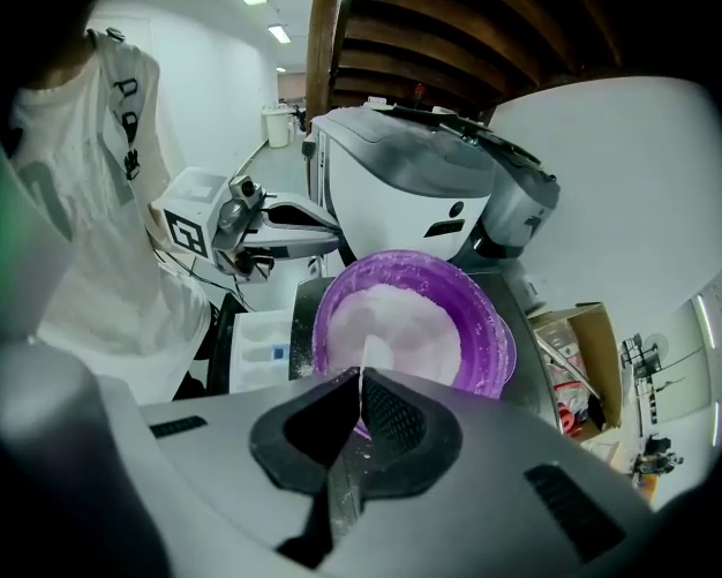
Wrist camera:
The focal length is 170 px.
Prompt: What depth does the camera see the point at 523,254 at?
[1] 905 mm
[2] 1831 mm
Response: [1]

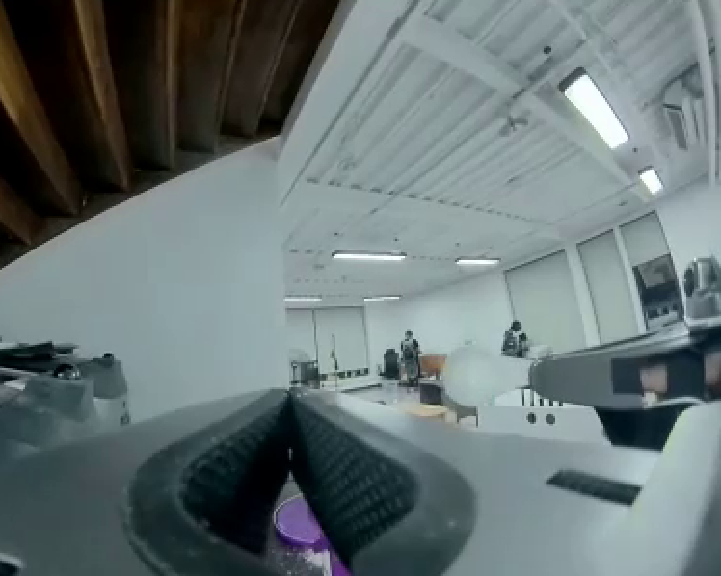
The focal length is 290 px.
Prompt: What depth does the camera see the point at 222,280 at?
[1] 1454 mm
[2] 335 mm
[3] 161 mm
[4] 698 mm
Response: [1]

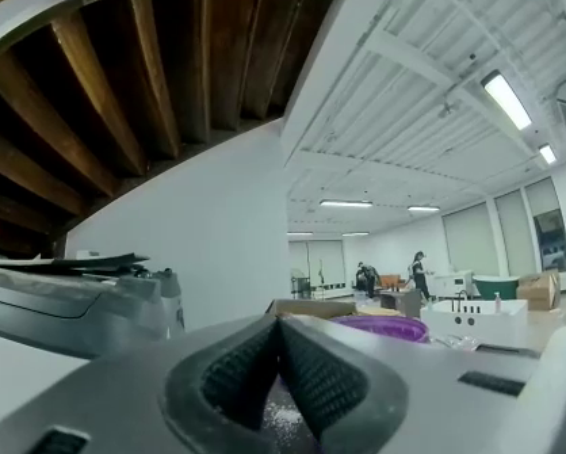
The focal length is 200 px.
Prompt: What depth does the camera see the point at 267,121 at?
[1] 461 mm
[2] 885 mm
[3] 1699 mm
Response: [3]

